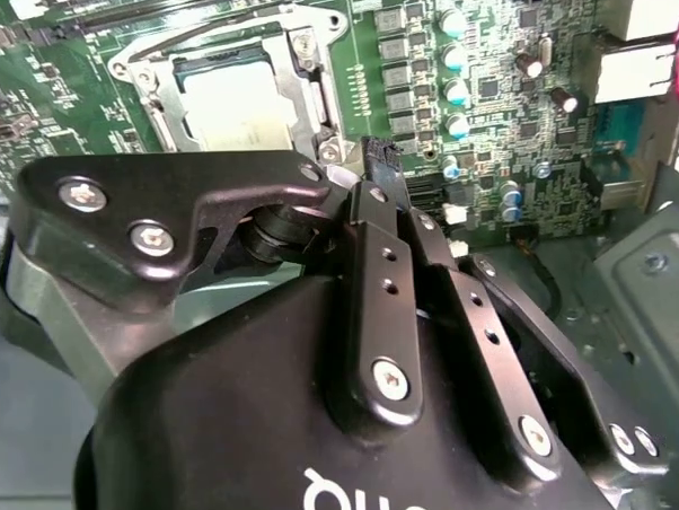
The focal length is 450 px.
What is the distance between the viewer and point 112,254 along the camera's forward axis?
0.068m

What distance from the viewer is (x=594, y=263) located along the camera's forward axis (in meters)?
0.176

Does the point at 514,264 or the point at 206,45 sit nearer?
the point at 206,45

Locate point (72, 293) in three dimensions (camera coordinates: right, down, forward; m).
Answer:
(-0.042, 0.006, 0.070)

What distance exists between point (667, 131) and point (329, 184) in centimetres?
13.1

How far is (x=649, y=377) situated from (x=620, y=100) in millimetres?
106

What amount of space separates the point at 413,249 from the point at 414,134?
3.64 inches

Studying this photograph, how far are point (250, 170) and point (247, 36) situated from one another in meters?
0.100

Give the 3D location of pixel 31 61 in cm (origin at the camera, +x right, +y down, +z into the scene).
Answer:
(-13.3, -8.4, 19.0)

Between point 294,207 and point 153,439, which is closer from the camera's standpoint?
point 153,439

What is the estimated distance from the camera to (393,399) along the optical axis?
0.066m

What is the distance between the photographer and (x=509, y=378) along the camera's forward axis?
82 mm

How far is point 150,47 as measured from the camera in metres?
0.181

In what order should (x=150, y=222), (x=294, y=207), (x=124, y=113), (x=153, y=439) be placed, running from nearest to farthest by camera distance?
(x=153, y=439) → (x=150, y=222) → (x=294, y=207) → (x=124, y=113)

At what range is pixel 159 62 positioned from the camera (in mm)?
181

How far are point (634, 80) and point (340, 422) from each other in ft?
0.513

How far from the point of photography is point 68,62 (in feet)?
0.621

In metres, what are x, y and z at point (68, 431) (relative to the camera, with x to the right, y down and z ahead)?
(-0.119, 0.078, 0.195)

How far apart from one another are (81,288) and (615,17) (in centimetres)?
17.8

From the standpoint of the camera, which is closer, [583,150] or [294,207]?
[294,207]

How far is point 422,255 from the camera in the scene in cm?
11.6

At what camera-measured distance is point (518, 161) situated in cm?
20.4

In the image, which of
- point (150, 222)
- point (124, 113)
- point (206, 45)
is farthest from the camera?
point (124, 113)
